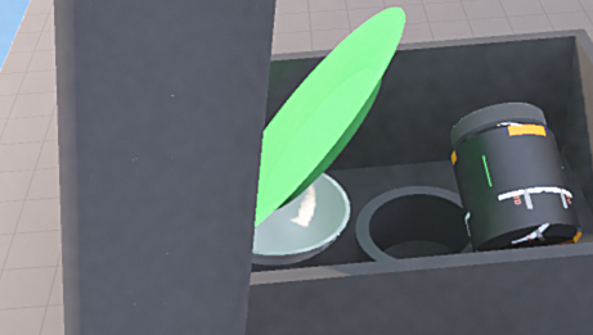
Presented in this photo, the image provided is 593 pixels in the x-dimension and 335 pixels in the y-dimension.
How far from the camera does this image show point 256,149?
0.296 meters

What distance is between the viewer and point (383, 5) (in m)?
1.064

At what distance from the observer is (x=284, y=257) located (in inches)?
25.99

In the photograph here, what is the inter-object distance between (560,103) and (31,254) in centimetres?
45.5

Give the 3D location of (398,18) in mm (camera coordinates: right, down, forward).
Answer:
(68, -100, 625)

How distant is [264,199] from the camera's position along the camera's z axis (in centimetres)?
66.1

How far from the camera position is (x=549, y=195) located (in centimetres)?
61.5

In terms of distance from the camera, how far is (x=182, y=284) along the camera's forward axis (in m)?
0.298

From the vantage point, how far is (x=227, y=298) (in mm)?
315

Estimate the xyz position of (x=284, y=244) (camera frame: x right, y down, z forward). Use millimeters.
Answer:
(-9, 58, 710)

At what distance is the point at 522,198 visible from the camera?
24.12 inches

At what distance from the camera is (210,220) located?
0.289 metres

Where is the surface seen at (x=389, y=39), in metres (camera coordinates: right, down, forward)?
(0.062, -0.086, 0.625)
